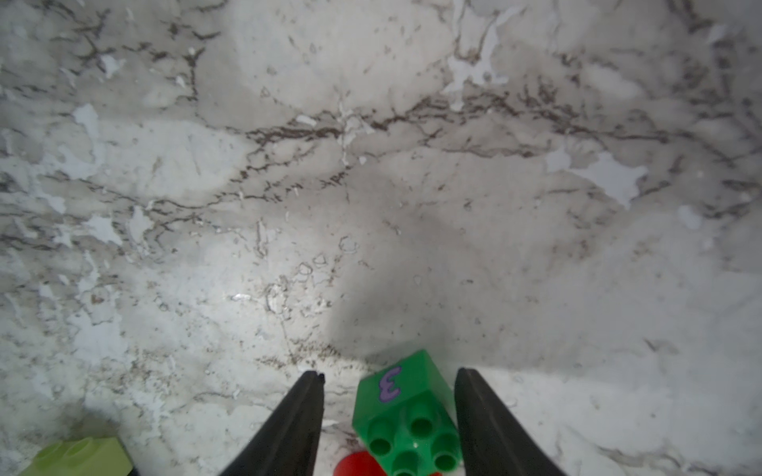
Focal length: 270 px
Please estimate the fingertips' distance from the small green lego brick near (405,407). Reply in plain English.
The distance separating the small green lego brick near (405,407) from the fingertips is 1.3 cm.
